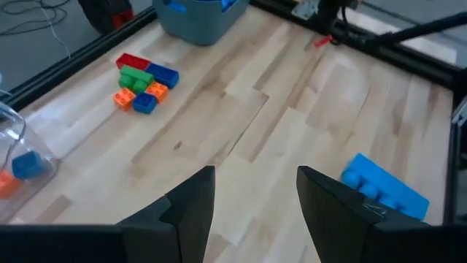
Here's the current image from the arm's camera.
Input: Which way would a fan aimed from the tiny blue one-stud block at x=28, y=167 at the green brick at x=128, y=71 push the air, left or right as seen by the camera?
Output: right
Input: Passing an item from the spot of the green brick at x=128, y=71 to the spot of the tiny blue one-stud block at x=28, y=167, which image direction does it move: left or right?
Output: left
